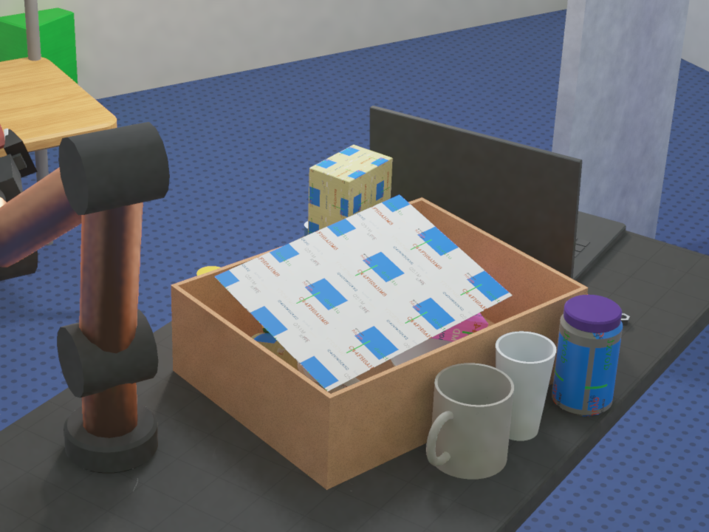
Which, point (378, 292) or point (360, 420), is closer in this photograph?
point (360, 420)

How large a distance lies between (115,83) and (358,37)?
2.674 feet

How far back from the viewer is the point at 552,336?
73.68 inches

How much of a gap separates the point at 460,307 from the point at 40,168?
1902 millimetres

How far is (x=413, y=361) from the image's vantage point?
5.643 ft

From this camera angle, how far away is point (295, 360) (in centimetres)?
178.1

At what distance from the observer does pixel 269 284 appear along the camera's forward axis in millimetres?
1840

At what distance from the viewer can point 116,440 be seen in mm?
1716

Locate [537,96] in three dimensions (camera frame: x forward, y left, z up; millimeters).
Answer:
(4554, -533, 495)

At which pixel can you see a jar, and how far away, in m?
(587, 355), 1.804 m

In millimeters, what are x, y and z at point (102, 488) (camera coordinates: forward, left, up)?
(1697, 274, -241)

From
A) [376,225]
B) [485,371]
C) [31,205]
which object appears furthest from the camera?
[376,225]

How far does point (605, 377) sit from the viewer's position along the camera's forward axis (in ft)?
5.985

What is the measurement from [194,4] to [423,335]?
9.233 feet

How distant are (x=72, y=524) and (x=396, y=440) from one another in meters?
0.370

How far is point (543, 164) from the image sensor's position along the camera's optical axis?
2.035 metres

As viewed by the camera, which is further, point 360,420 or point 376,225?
point 376,225

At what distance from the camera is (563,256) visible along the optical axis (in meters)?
2.092

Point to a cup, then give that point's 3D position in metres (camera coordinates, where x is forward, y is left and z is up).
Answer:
(526, 377), at (1.751, -0.194, -0.126)
